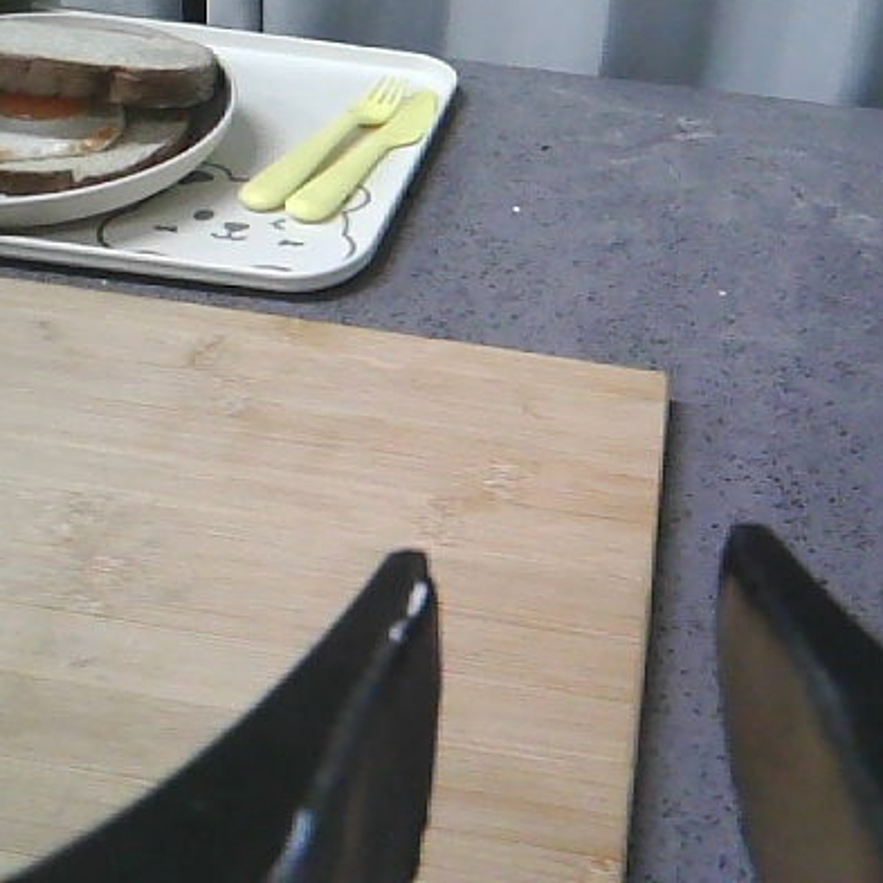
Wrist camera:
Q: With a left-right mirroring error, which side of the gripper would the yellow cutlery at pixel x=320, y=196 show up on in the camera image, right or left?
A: Right.
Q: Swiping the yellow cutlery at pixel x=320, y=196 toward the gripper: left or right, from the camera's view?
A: Right.
